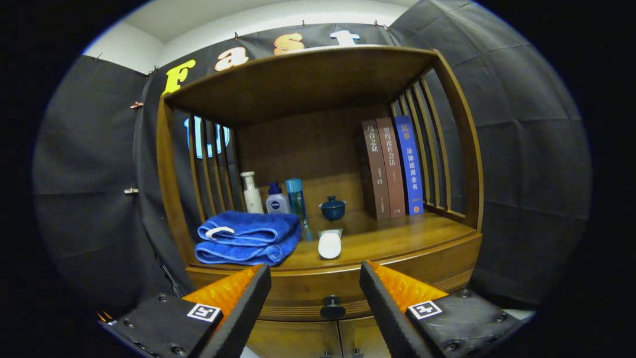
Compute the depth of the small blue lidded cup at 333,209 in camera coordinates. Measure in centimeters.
That's 47.9 centimeters.
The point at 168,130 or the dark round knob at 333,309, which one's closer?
Pretty sure it's the dark round knob at 333,309.
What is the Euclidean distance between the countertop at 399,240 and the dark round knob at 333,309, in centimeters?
Looks like 17.0 centimeters.
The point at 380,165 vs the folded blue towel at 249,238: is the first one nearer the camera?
no
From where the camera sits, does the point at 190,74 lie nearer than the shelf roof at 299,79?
no
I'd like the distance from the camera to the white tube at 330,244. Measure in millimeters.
It's about 279 millimeters away.
